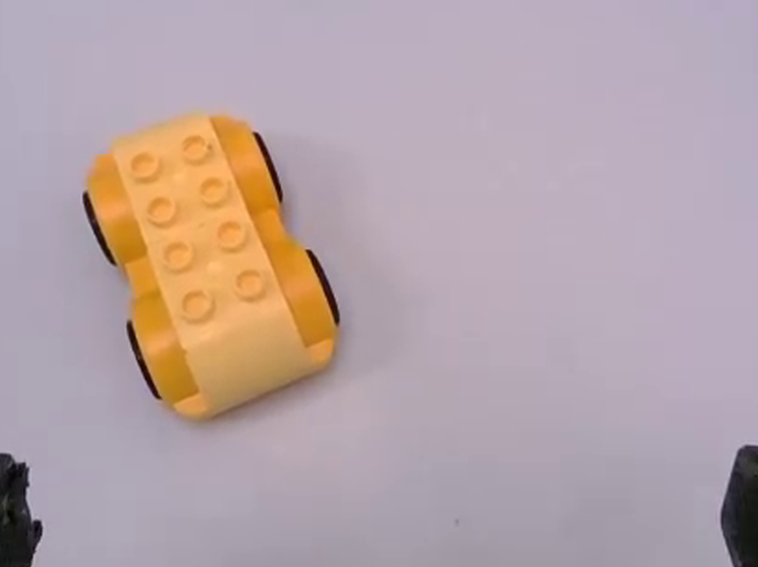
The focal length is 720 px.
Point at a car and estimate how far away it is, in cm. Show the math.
Position in the image: (210, 261)
Endpoints: (159, 125), (260, 395)
Size in pixels = √((260 − 159)² + (395 − 125)²) = 288 px
Actual size ≈ 8.8 cm
Depth = focal length × actual size ÷ size in pixels = 720 × 8.8 ÷ 288 = 22.0 cm
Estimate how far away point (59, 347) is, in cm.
23.3
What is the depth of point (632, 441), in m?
0.23
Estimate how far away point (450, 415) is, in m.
0.23
